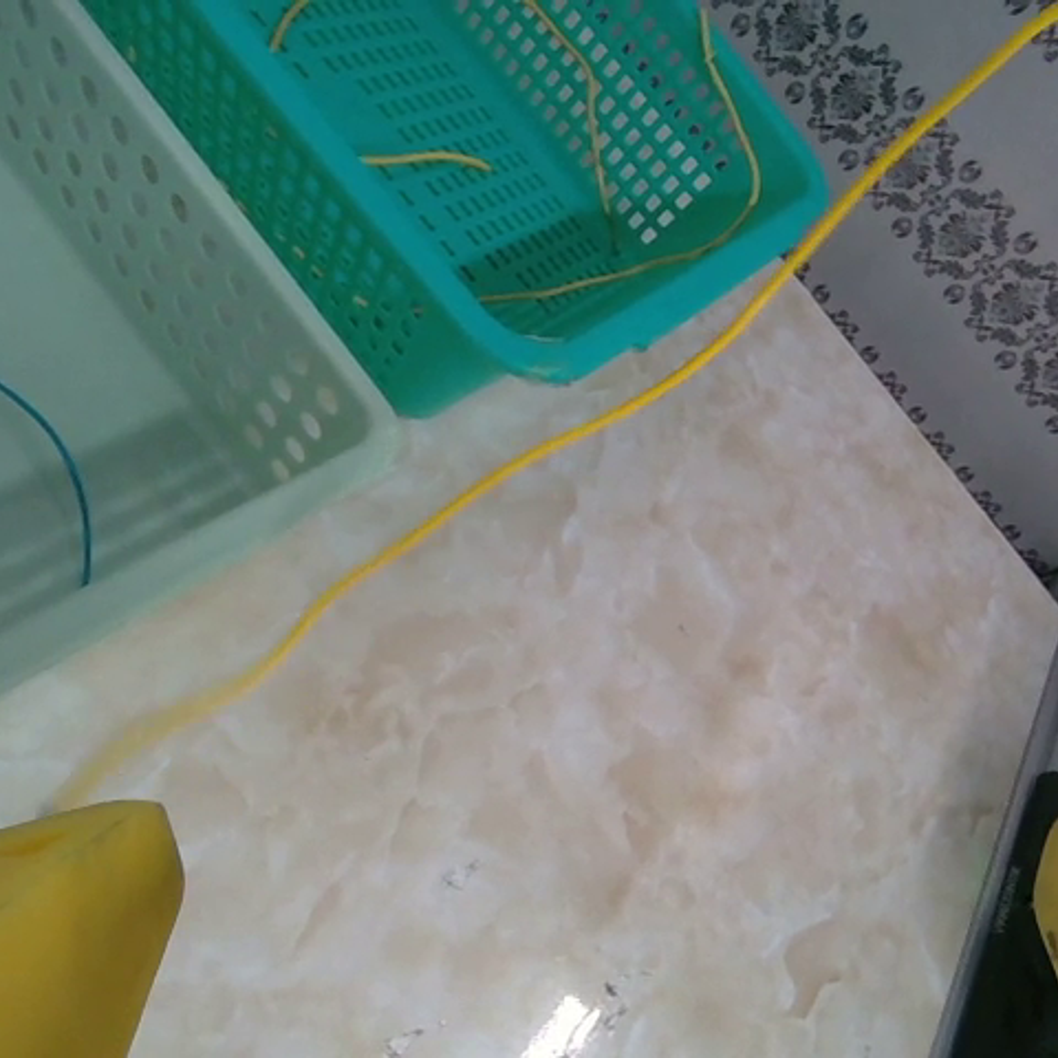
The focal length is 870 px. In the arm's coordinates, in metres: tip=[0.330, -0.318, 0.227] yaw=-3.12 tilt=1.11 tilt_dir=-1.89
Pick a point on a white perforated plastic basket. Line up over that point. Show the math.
White perforated plastic basket: pixel (84, 265)
Spot straight below the gripper: (194, 976)
Offset right in the picture ≈ -0.091 m
Offset up in the picture ≈ 0.219 m
Picture right, in the arm's axes = (cos(yaw), sin(yaw)) = (cos(-3.12), sin(-3.12)) = (-1.000, -0.022)
Picture up, in the arm's axes = (-sin(yaw), cos(yaw)) = (0.022, -1.000)
Move = offset right × picture right + offset up × picture up = -0.091 × (-1.000, -0.022) + 0.219 × (0.022, -1.000) = (0.096, -0.217) m
Goal = tip + move = (0.330, -0.318) + (0.096, -0.217) = (0.426, -0.535) m
Length of the move = √(0.096² + (-0.217)²) = 0.237 m
Already lined up (within 0.02 m)? 0.237 ≥ 0.02, so no
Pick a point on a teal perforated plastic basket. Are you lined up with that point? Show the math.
Teal perforated plastic basket: pixel (400, 247)
Spot straight below the gripper: (194, 976)
Offset right in the picture ≈ -0.009 m (measured in the arm's xy plane; from this camera angle, the point appears right of the landing spot)
Offset up in the picture ≈ 0.183 m
Picture right, in the arm's axes = (cos(yaw), sin(yaw)) = (cos(-3.12), sin(-3.12)) = (-1.000, -0.022)
Picture up, in the arm's axes = (-sin(yaw), cos(yaw)) = (0.022, -1.000)
Move = offset right × picture right + offset up × picture up = -0.009 × (-1.000, -0.022) + 0.183 × (0.022, -1.000) = (0.013, -0.183) m
Goal = tip + move = (0.330, -0.318) + (0.013, -0.183) = (0.343, -0.501) m
Length of the move = √(0.013² + (-0.183)²) = 0.183 m
Lined up (within 0.02 m)? 0.183 ≥ 0.02, so no
